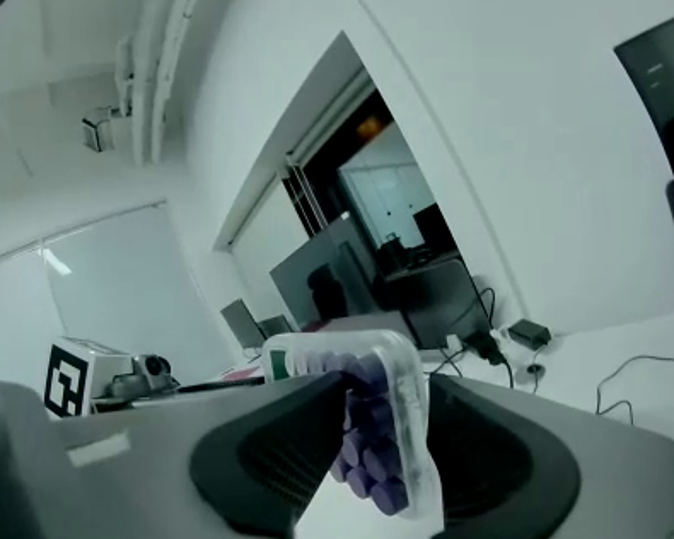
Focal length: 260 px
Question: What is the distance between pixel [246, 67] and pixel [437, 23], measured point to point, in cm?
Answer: Estimated: 101.4 cm.

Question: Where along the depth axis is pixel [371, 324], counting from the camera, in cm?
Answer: Roughly 67.2 cm.

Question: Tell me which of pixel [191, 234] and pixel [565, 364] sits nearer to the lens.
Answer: Going with pixel [565, 364].

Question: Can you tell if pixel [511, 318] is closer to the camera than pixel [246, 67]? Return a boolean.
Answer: true

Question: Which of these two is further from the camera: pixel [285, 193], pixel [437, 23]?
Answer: Pixel [285, 193], I'd say.

